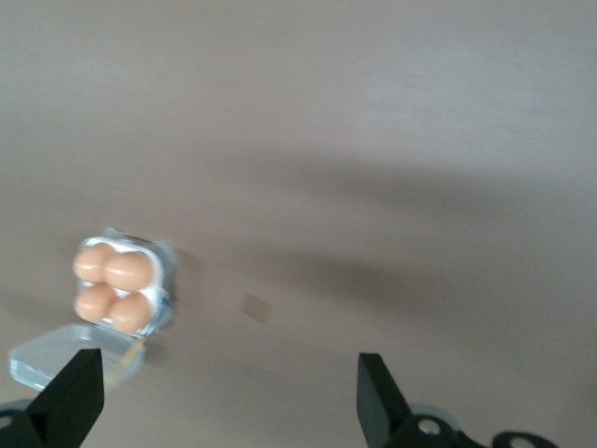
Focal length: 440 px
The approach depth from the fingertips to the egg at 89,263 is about 0.295 meters.
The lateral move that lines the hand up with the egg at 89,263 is 0.171 meters left.
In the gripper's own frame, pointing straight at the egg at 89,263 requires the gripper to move down.
